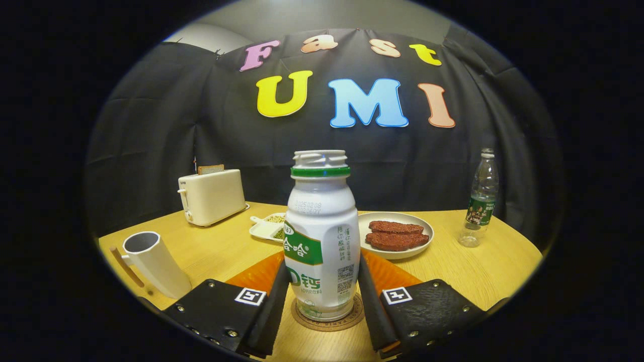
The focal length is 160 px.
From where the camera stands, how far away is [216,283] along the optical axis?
0.065 metres

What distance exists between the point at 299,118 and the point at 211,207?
0.616 metres

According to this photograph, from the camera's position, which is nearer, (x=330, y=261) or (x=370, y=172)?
(x=330, y=261)

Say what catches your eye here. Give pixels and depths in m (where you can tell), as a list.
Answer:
- plate (397,236): 0.297 m
- counter (483,271)
- clear bottle (481,200)
- round coaster (329,325)
- cup (151,264)

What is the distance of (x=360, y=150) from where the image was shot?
0.711 metres

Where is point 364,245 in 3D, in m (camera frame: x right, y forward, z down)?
(0.077, 0.302, 0.131)

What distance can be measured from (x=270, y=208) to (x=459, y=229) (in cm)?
60.6

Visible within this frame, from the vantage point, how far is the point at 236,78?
802 mm

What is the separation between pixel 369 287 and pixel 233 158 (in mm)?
1057

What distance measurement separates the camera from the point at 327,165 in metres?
0.101

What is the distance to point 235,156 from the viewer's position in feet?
2.947

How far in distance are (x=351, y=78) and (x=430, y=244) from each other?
2.804 ft

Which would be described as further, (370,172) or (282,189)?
(282,189)

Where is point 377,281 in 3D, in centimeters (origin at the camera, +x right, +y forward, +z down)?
(3.4, 8.7, 7.1)

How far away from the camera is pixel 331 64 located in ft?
2.127

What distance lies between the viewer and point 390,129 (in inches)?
25.97

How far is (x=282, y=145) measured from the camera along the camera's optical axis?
31.64 inches

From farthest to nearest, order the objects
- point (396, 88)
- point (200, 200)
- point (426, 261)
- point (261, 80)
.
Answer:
point (261, 80) > point (396, 88) > point (200, 200) > point (426, 261)
